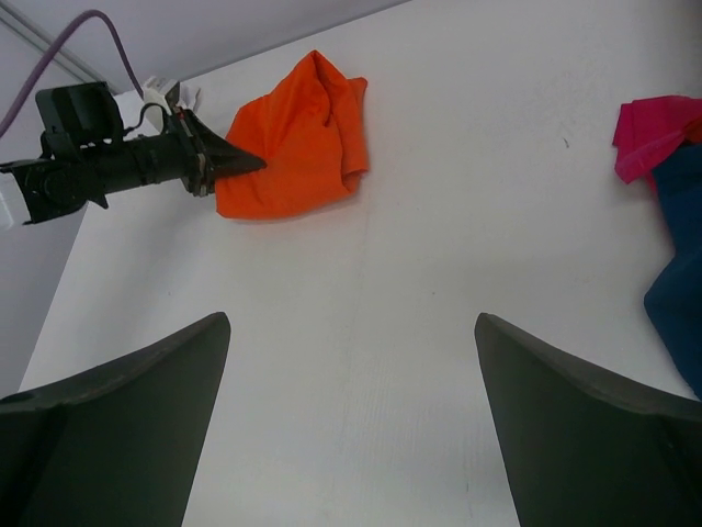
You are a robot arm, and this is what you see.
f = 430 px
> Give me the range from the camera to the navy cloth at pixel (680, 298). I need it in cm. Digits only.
30.9
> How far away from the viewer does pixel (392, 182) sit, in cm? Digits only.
50.1
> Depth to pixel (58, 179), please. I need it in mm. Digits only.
425
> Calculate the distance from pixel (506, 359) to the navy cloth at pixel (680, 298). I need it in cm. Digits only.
27.1
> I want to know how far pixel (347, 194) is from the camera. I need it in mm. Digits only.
512
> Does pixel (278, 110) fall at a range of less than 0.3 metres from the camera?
nope
